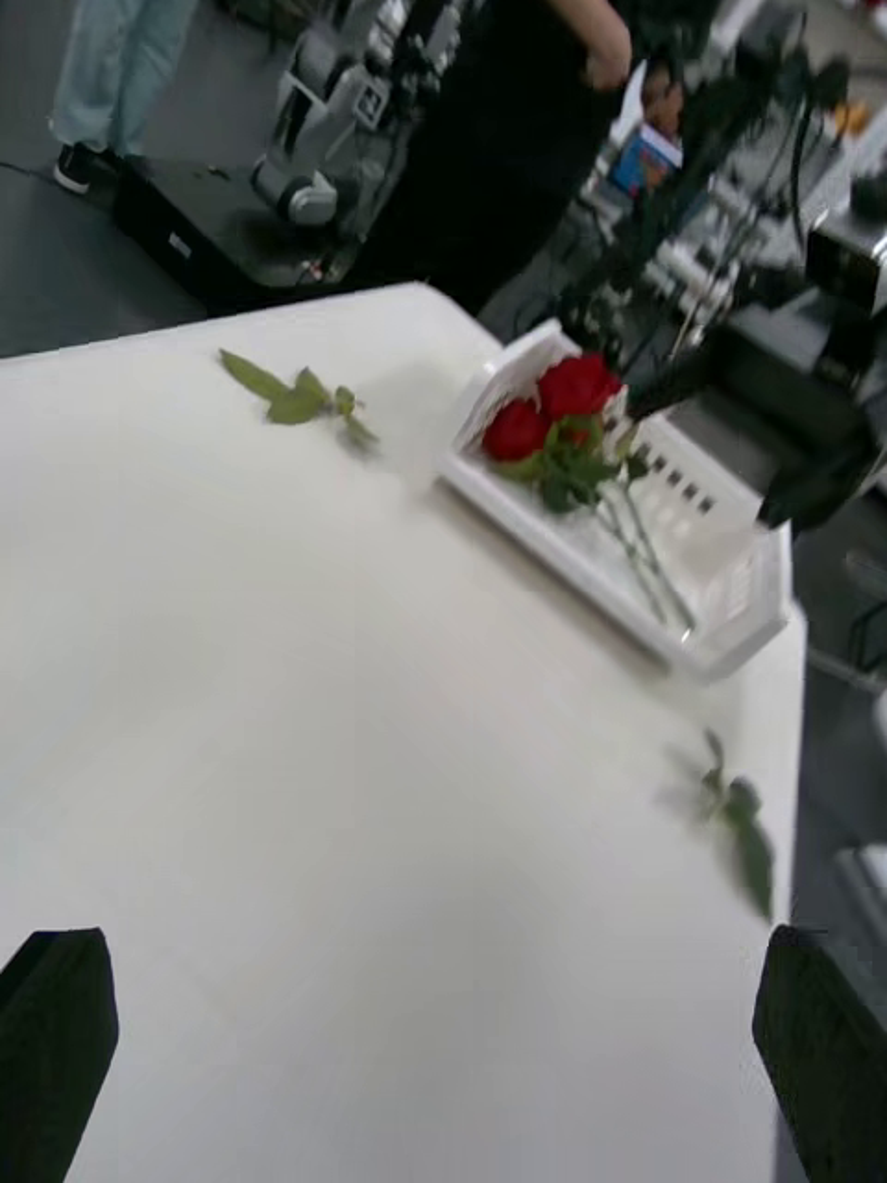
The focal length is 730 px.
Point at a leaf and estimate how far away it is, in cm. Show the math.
Position in the image: (257, 379)
Edges: (221, 358), (281, 394)
Span in pixels = √((281 − 221)² + (394 − 358)²) = 70 px
True span ≈ 6.3 cm
Distance = focal length × true span ÷ span in pixels = 730 × 6.3 ÷ 70 = 65.7 cm
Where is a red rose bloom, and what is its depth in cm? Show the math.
Position in the image: (518, 429)
Edges: (486, 454), (541, 412)
Span in pixels = √((541 − 486)² + (454 − 412)²) = 69 px
True span ≈ 7.2 cm
Distance = focal length × true span ÷ span in pixels = 730 × 7.2 ÷ 69 = 76.2 cm
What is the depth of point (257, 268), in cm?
206.3
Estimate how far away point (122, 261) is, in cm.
209.8
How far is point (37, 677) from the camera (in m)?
0.39
